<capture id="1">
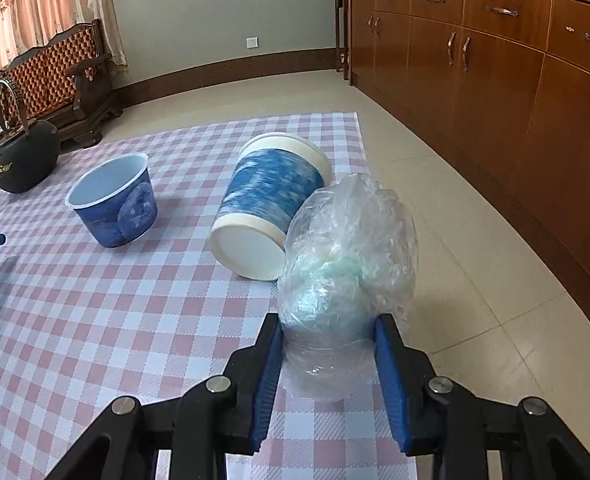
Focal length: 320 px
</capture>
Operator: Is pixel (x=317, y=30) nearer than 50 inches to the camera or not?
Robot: no
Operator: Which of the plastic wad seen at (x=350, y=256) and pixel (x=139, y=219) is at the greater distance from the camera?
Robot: pixel (x=139, y=219)
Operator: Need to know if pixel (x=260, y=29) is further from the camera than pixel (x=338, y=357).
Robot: yes
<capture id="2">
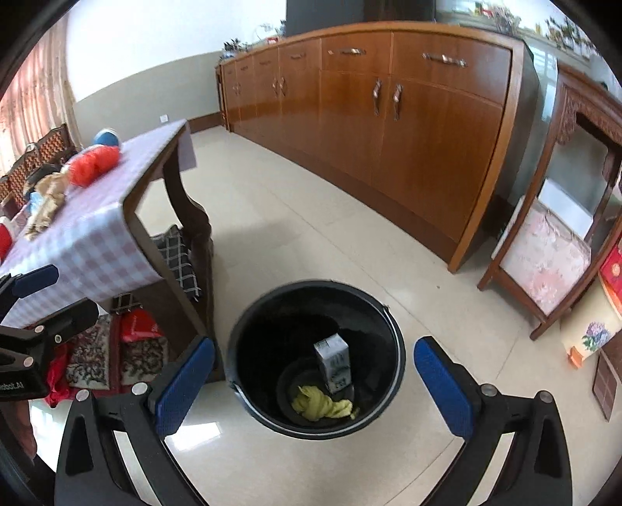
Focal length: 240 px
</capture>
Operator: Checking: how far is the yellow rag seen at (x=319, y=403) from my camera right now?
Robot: approximately 16.3 inches
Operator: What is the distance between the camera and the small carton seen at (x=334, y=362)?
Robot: approximately 16.6 inches
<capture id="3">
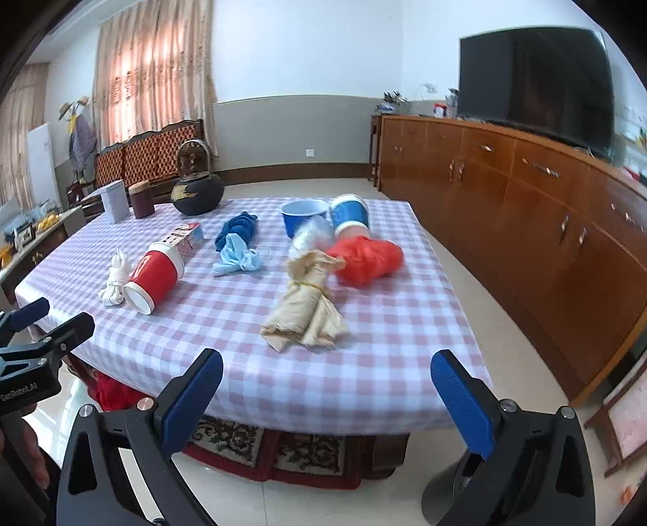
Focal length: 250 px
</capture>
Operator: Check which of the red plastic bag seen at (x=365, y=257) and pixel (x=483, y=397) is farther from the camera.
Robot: the red plastic bag seen at (x=365, y=257)
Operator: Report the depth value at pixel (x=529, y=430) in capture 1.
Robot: approximately 1.9 inches
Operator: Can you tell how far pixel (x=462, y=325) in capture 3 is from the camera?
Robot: approximately 9.9 inches
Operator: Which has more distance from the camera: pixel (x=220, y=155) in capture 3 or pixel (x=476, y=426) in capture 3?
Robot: pixel (x=220, y=155) in capture 3
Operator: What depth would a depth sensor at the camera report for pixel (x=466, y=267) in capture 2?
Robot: approximately 29.1 inches
